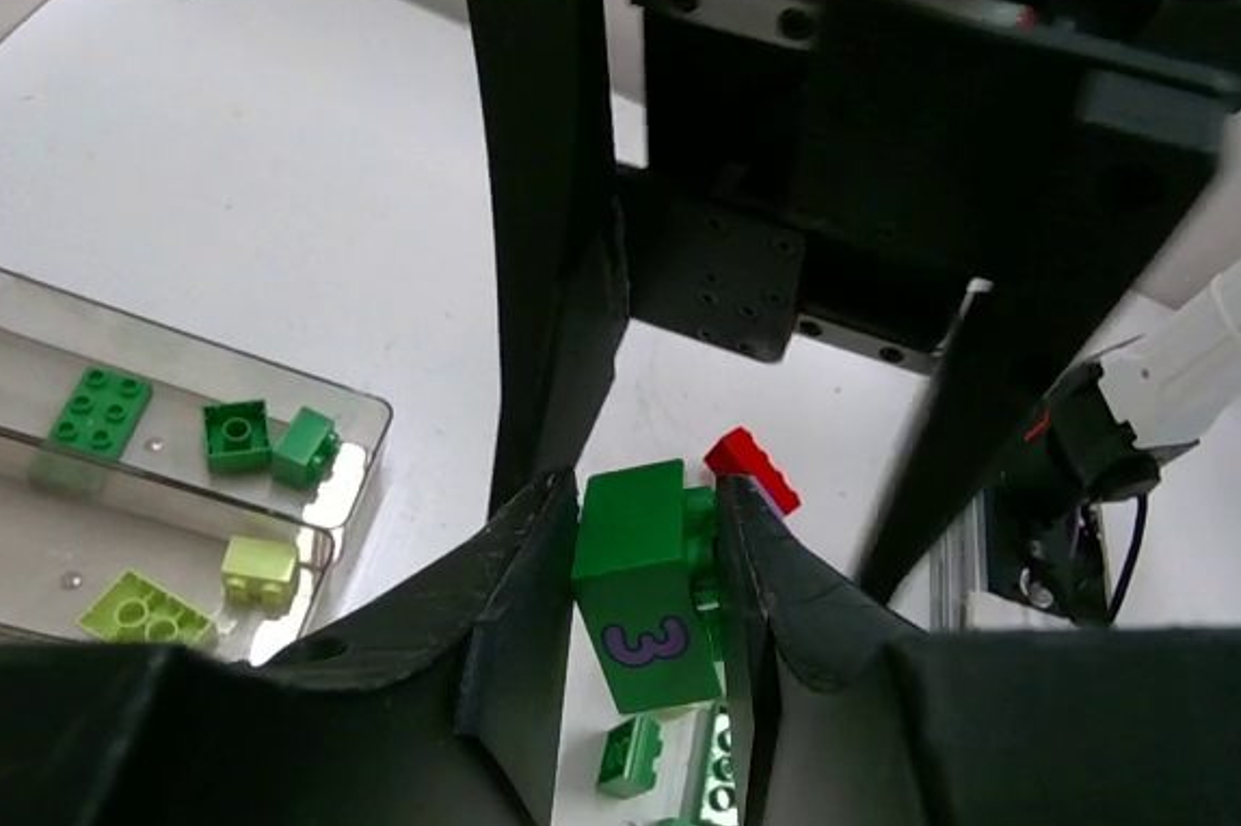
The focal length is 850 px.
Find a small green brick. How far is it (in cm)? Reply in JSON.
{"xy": [303, 455], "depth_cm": 44.4}
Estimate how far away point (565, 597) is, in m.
0.13
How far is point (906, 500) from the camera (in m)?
0.15
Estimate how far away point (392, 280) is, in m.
0.56
